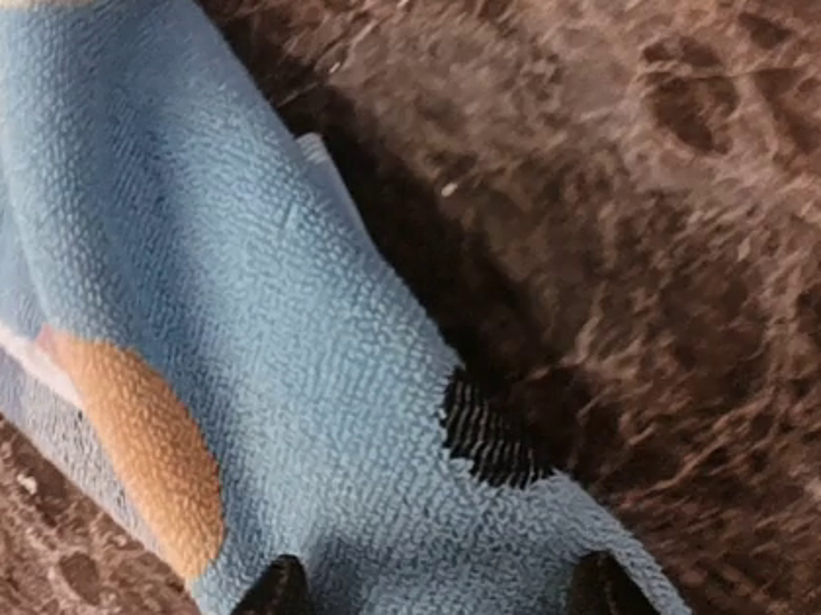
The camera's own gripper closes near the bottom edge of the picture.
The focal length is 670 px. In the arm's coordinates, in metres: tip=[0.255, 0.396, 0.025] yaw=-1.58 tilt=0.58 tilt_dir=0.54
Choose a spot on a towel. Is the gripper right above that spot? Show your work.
Towel: pixel (223, 286)
Where the gripper would land: (441, 586)
Gap right in the picture ≈ -0.030 m
Gap up in the picture ≈ 0.047 m
Picture right, in the arm's axes = (cos(yaw), sin(yaw)) = (cos(-1.58), sin(-1.58)) = (-0.009, -1.000)
Picture up, in the arm's axes = (-sin(yaw), cos(yaw)) = (1.000, -0.009)
Move = gap right · picture right + gap up · picture up = -0.030 · (-0.009, -1.000) + 0.047 · (1.000, -0.009) = (0.047, 0.030) m
Goal = tip + move = (0.255, 0.396) + (0.047, 0.030) = (0.302, 0.426) m
Length of the move = √(0.047² + 0.030²) = 0.056 m
Lined up (within 0.02 m)? 0.056 ≥ 0.02, so no
